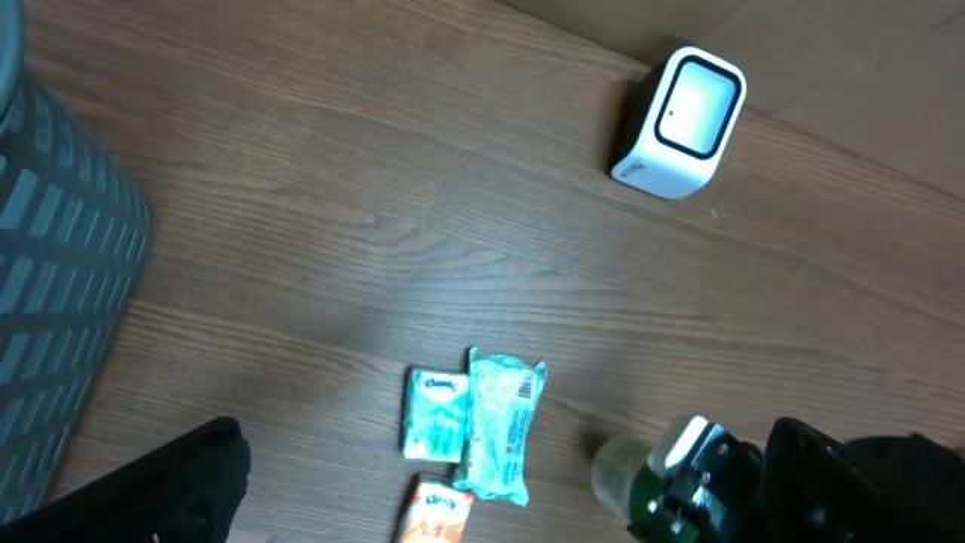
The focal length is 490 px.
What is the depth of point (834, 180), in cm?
59.8
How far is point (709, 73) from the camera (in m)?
0.456
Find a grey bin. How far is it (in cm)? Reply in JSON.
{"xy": [76, 216], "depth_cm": 26.2}
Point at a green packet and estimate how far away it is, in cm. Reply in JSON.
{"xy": [507, 382], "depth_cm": 44.4}
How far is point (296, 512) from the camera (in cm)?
40.9
